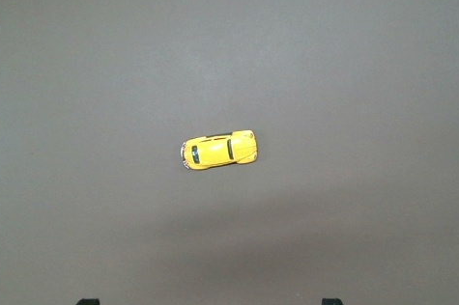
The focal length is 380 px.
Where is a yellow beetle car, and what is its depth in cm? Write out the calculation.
Pixel: (208, 152)
Edges: (181, 155), (256, 145)
Apparent size = √((256 - 181)² + (155 - 145)²) = 76 px
True size ≈ 11.2 cm
Distance = focal length × true size / apparent size = 380 × 11.2 / 76 = 56.0 cm
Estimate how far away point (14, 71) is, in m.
0.550
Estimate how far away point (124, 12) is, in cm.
54.1
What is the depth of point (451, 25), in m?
0.542
